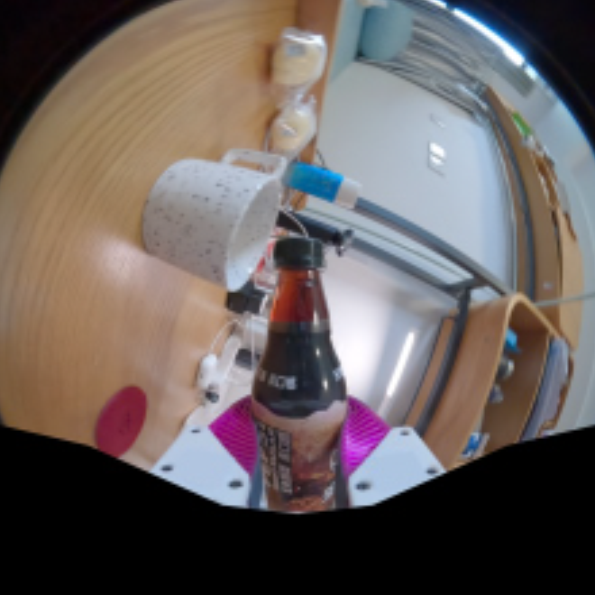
Operator: Let me know the depth of the white speckled mug at pixel (204, 212).
[A] 20 centimeters
[B] 11 centimeters
Robot: B
Operator: Let me know the depth of pixel (163, 288).
[A] 46 centimeters
[B] 29 centimeters
[C] 18 centimeters
[D] 11 centimeters
Robot: C
Operator: Let me know the depth of the blue-tipped clamp at pixel (315, 179).
[A] 18 centimeters
[B] 9 centimeters
[C] 33 centimeters
Robot: C
Operator: Let me know the depth of the dark cola bottle at pixel (296, 377).
[A] 15 centimeters
[B] 10 centimeters
[C] 24 centimeters
Robot: B
Operator: Let me know the depth of pixel (131, 447).
[A] 31 centimeters
[B] 17 centimeters
Robot: B
